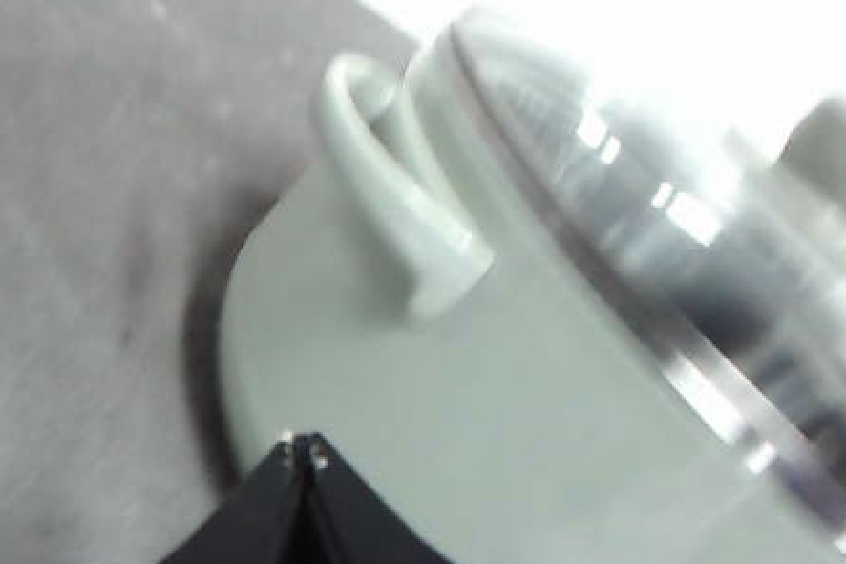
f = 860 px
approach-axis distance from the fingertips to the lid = 0.163m
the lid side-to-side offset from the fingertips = Right by 0.150m
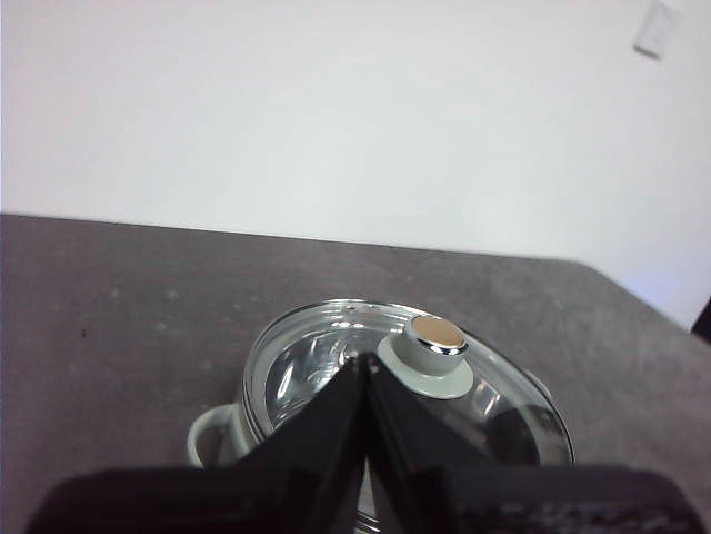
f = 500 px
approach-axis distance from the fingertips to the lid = 0.169m
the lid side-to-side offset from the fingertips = Right by 0.068m
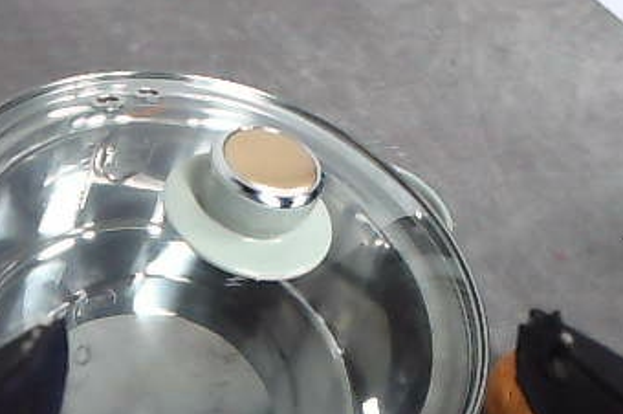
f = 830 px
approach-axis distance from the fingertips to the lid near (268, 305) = 0.279m
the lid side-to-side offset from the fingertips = Left by 0.015m
